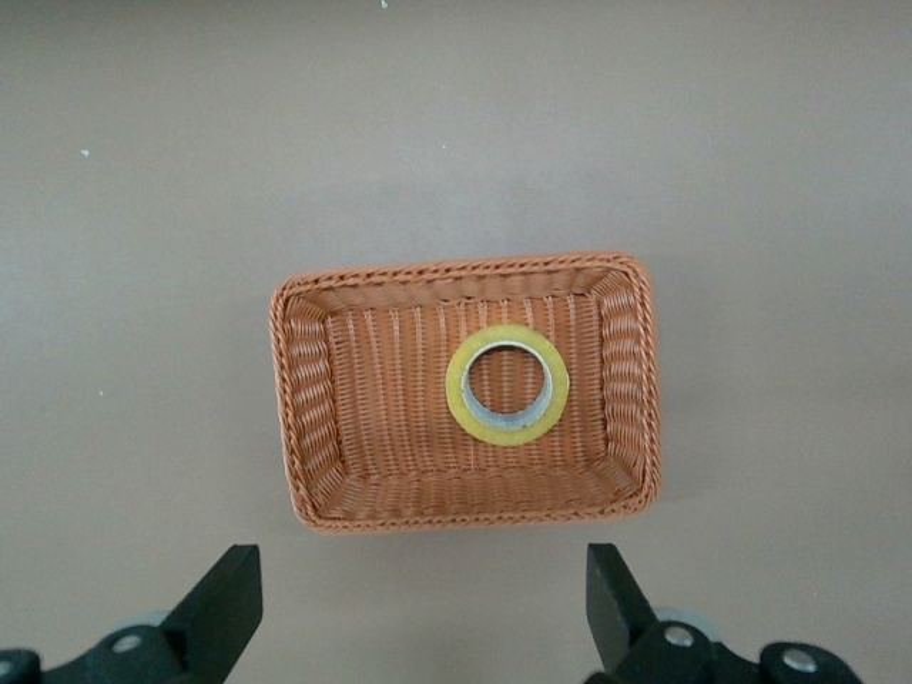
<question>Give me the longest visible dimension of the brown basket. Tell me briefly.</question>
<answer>Probably 33.7 centimetres.</answer>
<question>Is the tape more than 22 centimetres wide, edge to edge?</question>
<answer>Nope.</answer>
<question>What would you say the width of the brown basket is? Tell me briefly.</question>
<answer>Something like 24.0 centimetres.</answer>
